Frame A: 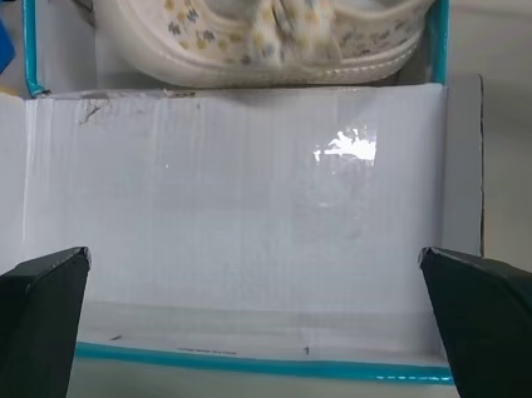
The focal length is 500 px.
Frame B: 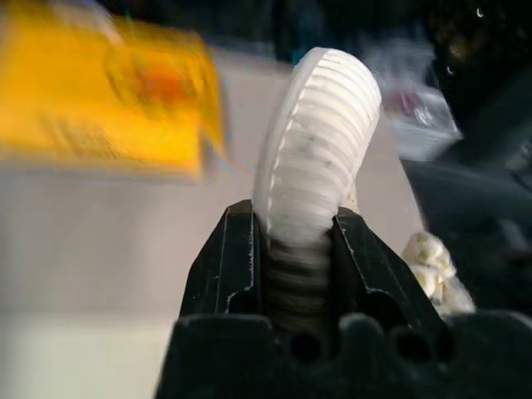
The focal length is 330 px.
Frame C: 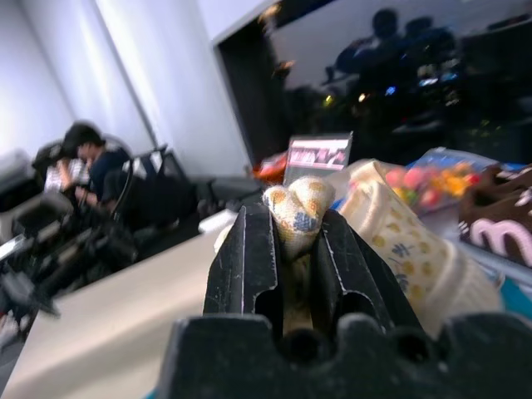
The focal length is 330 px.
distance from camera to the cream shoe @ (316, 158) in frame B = 7.7 centimeters
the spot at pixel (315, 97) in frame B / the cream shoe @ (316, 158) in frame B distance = 1.5 centimeters
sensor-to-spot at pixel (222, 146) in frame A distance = 23.0 centimeters
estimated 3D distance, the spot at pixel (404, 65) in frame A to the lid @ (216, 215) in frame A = 11.1 centimeters
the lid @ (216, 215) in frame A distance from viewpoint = 22.4 centimeters
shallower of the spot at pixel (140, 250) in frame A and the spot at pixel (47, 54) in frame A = the spot at pixel (140, 250) in frame A
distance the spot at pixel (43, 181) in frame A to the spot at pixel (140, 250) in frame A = 6.5 centimeters
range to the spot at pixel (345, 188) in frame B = 8.2 centimeters
